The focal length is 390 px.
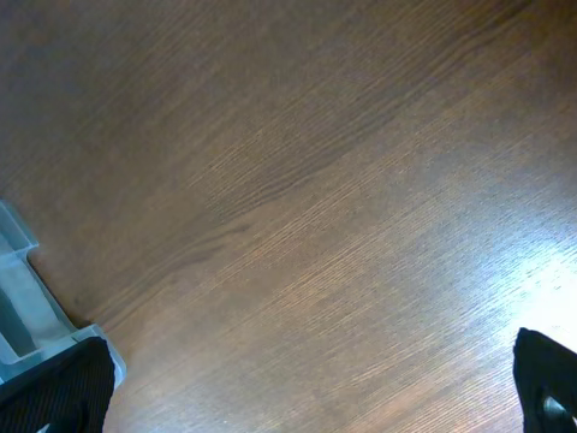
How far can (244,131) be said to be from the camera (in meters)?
0.368

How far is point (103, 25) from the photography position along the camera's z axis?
377 millimetres

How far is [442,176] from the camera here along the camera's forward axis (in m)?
0.344

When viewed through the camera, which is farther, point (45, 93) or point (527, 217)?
point (45, 93)

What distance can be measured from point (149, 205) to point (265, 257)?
128mm

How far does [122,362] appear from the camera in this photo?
424 millimetres

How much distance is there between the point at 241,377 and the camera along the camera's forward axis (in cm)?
40.3

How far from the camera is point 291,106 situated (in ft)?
1.174

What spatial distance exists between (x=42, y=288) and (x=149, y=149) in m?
0.191

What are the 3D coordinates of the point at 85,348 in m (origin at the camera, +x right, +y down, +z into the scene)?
(-0.045, 0.029, 0.086)

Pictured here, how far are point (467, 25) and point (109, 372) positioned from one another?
1.185 feet

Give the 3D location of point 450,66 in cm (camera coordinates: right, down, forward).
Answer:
(14.0, -12.9, 33.1)

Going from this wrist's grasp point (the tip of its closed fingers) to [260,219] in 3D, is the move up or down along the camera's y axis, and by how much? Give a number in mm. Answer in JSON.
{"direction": "up", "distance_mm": 32}

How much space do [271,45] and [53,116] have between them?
23.4cm

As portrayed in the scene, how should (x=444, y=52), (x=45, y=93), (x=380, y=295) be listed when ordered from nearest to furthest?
(x=444, y=52) < (x=380, y=295) < (x=45, y=93)

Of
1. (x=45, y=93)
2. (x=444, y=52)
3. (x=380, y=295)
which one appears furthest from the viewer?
(x=45, y=93)

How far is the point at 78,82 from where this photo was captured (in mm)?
389

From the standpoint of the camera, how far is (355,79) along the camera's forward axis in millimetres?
346

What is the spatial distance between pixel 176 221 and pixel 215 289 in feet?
0.257

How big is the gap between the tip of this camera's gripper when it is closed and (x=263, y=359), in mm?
322

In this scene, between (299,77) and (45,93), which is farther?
(45,93)

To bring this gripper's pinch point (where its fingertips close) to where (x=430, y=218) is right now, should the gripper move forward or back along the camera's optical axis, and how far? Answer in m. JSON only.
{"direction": "forward", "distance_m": 0.256}

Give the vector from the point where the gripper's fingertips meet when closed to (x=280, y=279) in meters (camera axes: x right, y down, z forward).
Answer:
(-0.009, 0.027, 0.287)

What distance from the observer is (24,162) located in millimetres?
411

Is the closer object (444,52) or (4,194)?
(444,52)

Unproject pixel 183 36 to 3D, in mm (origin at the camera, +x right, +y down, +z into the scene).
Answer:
(-98, -169, 366)

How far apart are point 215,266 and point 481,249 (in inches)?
9.88
